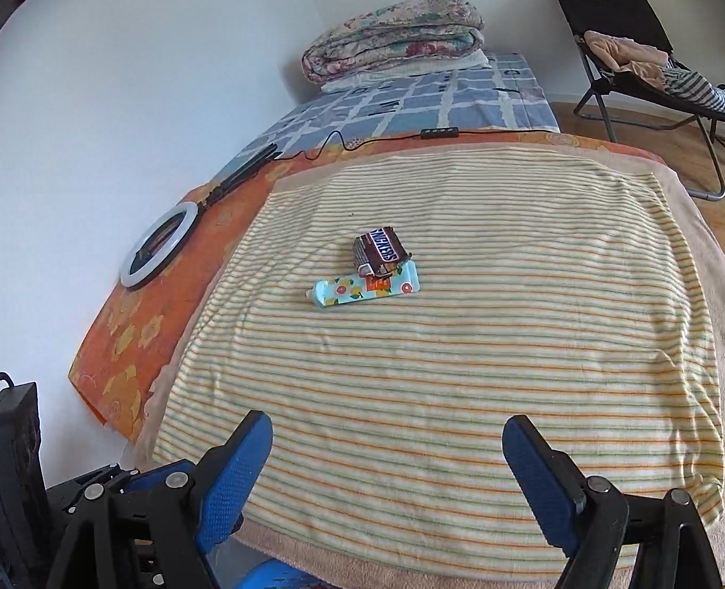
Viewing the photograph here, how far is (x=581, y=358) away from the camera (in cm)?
20.3

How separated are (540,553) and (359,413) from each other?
169mm

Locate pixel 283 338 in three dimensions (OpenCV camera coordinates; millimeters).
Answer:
(-78, 43, 312)

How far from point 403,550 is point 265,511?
0.113 meters

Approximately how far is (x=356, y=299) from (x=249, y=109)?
1.145m

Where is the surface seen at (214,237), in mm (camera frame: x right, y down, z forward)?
(-278, -110, 560)

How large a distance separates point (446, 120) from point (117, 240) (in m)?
0.871

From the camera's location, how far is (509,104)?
624 mm

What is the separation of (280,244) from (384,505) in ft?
1.104

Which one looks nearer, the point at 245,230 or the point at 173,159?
the point at 245,230

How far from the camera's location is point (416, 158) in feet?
1.463

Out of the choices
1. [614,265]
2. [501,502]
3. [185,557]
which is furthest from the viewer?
[614,265]

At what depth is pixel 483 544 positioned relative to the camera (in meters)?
0.148

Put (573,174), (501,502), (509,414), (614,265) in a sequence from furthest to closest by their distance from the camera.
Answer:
(573,174), (614,265), (509,414), (501,502)

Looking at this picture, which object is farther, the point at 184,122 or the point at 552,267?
the point at 184,122

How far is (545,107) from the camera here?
0.577 m

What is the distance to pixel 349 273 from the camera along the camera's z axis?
1.107ft

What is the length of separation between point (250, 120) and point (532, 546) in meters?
1.381

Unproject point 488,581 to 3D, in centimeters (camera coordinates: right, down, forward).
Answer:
(7.6, 17.9, 13.1)

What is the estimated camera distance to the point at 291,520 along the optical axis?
7.73 inches

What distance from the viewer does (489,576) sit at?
0.433 feet

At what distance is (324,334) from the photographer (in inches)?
11.77

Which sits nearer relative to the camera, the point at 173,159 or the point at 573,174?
the point at 573,174
